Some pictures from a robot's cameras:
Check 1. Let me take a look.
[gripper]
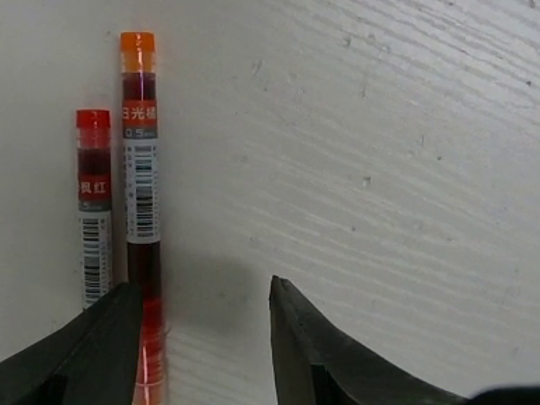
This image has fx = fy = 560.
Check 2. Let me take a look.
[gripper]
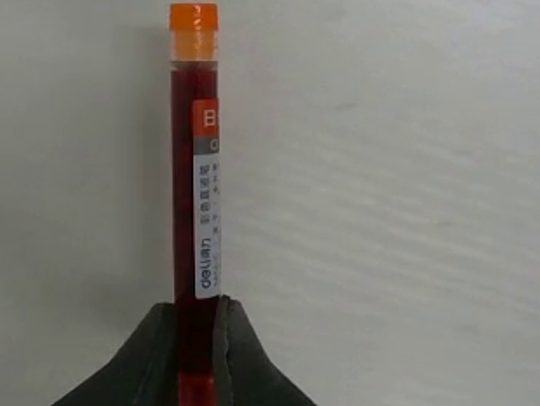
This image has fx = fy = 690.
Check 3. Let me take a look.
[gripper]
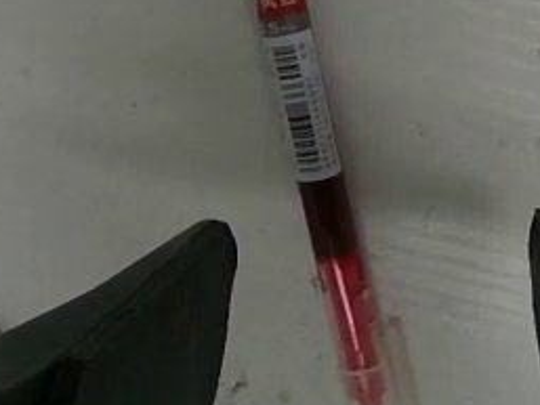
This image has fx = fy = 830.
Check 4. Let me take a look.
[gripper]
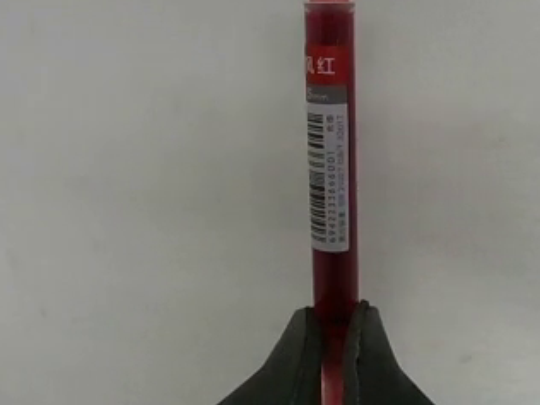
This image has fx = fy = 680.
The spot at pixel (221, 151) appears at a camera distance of 7.7 in.
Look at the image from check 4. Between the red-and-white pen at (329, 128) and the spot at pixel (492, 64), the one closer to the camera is the red-and-white pen at (329, 128).
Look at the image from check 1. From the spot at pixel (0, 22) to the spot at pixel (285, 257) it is 4.1 in.
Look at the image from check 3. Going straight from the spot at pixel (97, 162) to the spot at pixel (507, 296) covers 3.6 in.
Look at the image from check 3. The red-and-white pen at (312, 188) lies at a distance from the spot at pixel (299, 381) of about 2.0 in.
